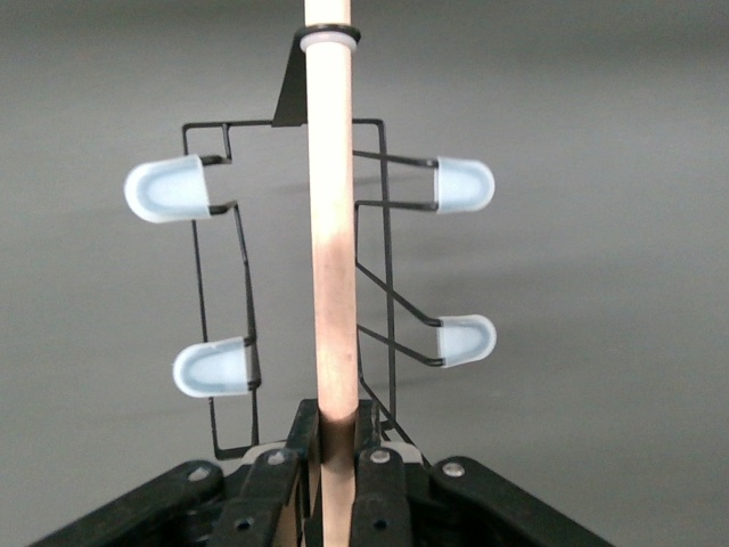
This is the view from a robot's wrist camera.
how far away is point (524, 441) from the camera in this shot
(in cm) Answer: 57.1
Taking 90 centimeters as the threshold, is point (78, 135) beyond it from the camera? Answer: No
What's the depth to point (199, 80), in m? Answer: 0.478
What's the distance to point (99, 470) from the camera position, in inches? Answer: 21.8
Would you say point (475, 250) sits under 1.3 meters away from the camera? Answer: Yes
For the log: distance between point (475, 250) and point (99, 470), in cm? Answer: 54.4
